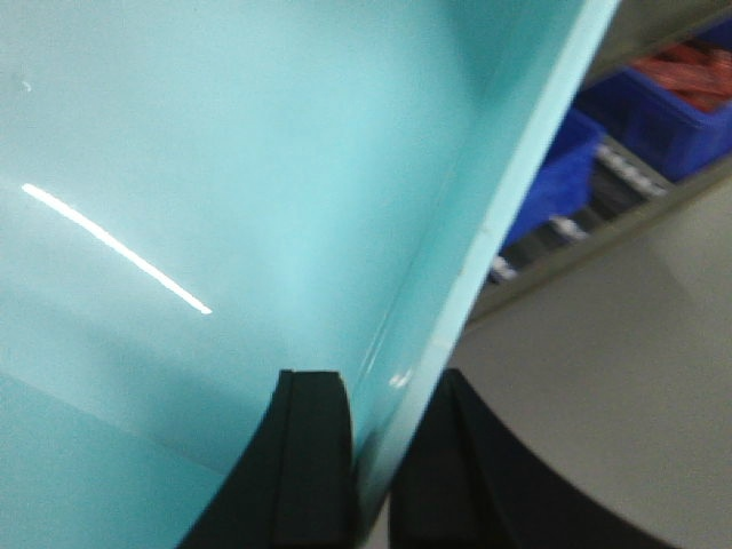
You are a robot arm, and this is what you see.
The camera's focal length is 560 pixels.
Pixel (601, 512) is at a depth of 7 centimetres.
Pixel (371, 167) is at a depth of 17 centimetres.
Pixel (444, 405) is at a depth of 9 centimetres.
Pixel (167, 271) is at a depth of 18 centimetres.
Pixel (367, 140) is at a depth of 17 centimetres.
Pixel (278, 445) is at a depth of 9 centimetres.
